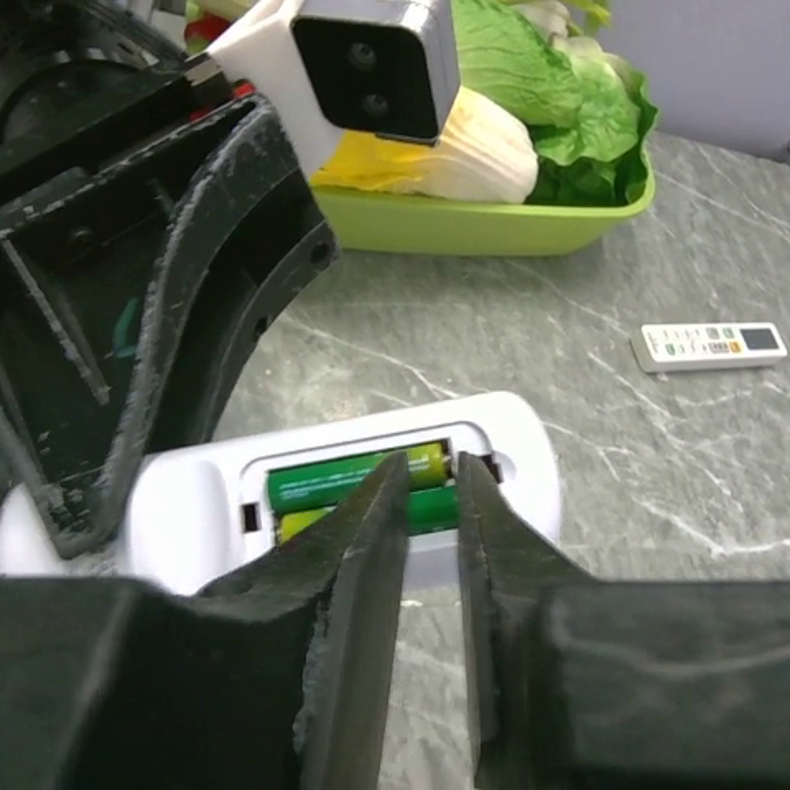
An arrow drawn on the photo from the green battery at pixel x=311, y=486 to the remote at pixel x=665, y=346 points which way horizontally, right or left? right
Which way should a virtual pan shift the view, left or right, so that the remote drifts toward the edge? left
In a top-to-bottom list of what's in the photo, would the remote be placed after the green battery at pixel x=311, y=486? no
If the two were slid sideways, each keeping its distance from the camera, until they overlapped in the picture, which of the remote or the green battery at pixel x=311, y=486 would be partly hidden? the remote
